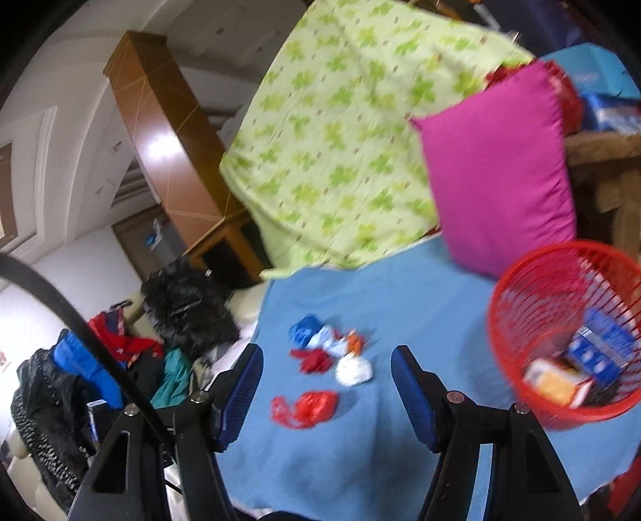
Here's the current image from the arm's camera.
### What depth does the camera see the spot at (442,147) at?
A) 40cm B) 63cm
A) 40cm

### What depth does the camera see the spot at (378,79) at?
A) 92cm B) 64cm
B) 64cm

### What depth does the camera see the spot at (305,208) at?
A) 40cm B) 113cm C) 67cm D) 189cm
B) 113cm

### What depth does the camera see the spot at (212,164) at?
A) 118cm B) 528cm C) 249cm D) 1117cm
A) 118cm

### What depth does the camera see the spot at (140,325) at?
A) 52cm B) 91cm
B) 91cm

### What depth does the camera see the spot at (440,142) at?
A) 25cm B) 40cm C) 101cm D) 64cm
B) 40cm

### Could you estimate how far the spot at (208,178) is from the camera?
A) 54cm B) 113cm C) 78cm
B) 113cm

